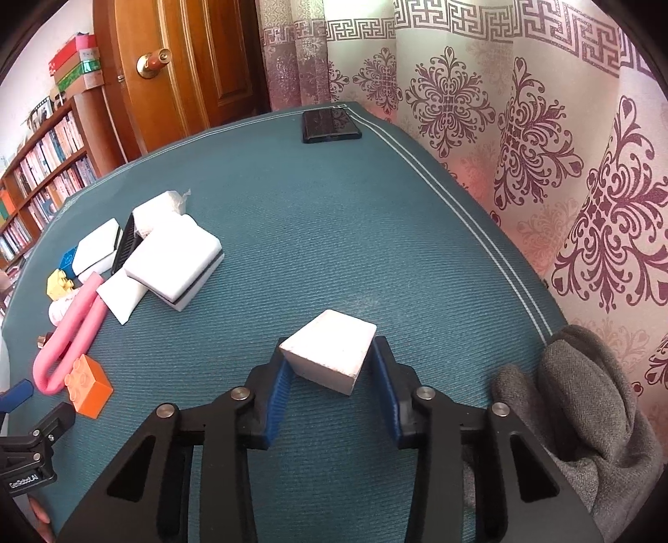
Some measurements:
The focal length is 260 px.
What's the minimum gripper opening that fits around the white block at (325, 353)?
3.1 centimeters
